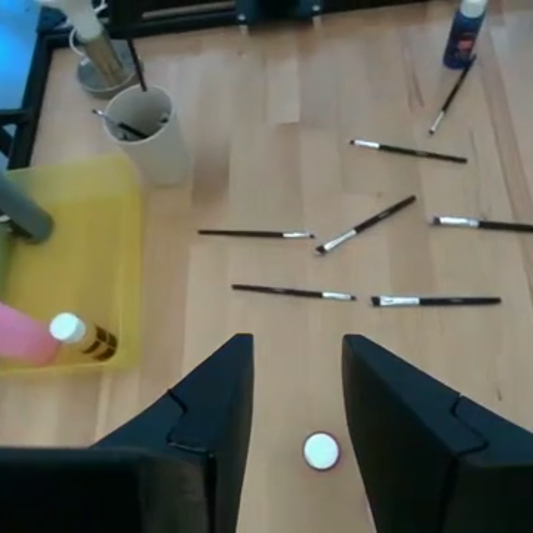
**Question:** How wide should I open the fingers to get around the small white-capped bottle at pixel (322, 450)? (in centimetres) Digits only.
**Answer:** 3.0

